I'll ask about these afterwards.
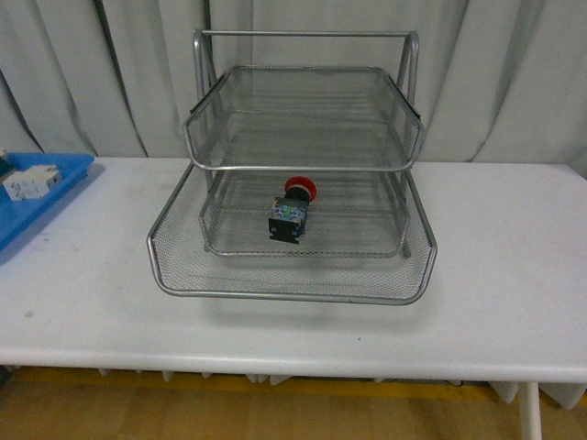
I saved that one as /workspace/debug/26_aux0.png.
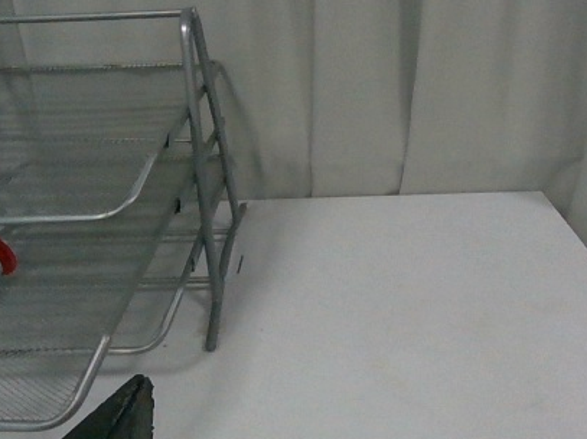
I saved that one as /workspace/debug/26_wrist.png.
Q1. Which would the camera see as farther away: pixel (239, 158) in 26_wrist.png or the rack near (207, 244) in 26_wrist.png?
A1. Pixel (239, 158) in 26_wrist.png lies farther out.

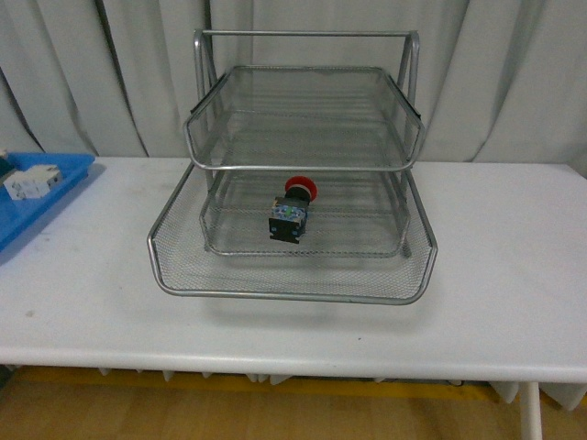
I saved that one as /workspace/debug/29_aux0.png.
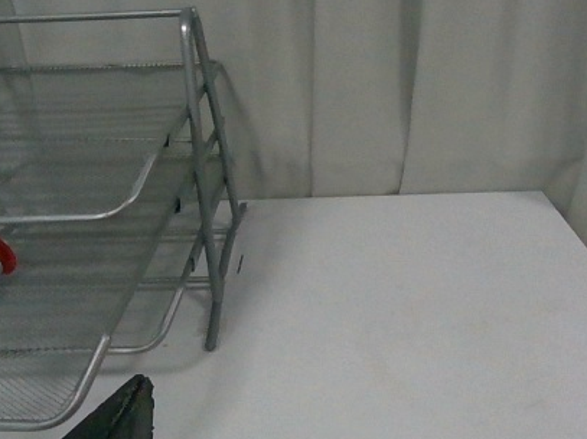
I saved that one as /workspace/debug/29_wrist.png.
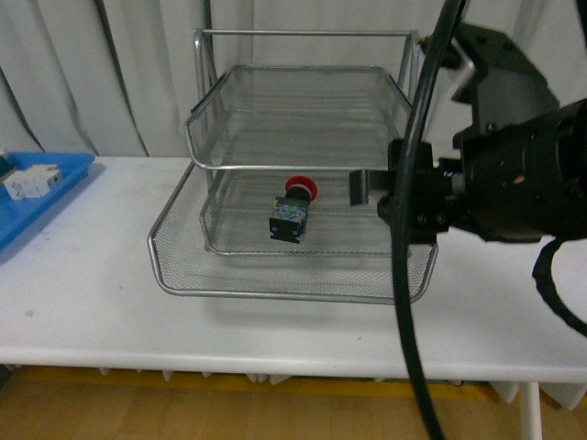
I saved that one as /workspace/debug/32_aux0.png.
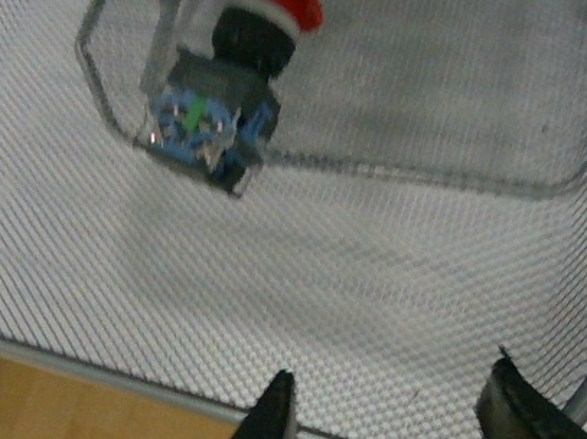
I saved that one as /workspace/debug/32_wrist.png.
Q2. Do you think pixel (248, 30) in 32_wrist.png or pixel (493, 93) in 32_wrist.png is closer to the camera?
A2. Pixel (248, 30) in 32_wrist.png is nearer the lens.

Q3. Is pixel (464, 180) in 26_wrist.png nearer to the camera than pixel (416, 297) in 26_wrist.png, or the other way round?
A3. Pixel (416, 297) in 26_wrist.png is the nearer one.

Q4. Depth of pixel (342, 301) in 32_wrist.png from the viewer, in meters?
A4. 0.282 metres, roughly.

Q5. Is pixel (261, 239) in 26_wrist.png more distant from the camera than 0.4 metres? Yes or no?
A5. Yes.

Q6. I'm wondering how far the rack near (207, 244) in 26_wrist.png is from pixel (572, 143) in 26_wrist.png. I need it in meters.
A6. roughly 0.474 metres

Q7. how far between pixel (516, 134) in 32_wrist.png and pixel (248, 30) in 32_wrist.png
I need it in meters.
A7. Close to 0.154 metres.

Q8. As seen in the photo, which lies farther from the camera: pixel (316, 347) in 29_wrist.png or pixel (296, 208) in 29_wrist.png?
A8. Looks like pixel (296, 208) in 29_wrist.png.

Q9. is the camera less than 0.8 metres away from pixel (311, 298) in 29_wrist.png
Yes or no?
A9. Yes.

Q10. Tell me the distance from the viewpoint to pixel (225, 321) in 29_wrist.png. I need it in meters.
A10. The depth is 0.541 metres.

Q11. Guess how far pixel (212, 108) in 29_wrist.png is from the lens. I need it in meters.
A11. Looks like 0.597 metres.

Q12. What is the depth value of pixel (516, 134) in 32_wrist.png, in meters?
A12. I'd say 0.288 metres.

